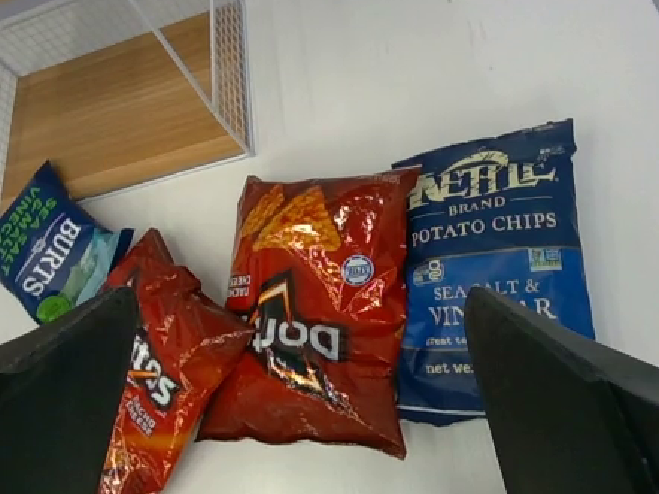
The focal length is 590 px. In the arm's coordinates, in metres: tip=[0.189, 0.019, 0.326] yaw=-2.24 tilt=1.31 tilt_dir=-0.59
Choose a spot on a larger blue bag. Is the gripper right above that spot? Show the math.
Larger blue bag: pixel (492, 205)
Going straight down, the gripper lands at: (441, 422)
Error right in the picture ≈ 0.056 m
Error up in the picture ≈ 0.146 m
Picture right, in the arm's axes = (cos(yaw), sin(yaw)) = (cos(-2.24), sin(-2.24)) = (-0.620, -0.784)
Picture up, in the arm's axes = (-sin(yaw), cos(yaw)) = (0.784, -0.620)
Move = error right · picture right + error up · picture up = 0.056 · (-0.620, -0.784) + 0.146 · (0.784, -0.620) = (0.080, -0.134) m
New position = tip + move = (0.189, 0.019) + (0.080, -0.134) = (0.269, -0.115) m
Length of the move = √(0.080² + (-0.134)²) = 0.156 m
Lined up (within 0.02 m)? 0.156 ≥ 0.02, so no
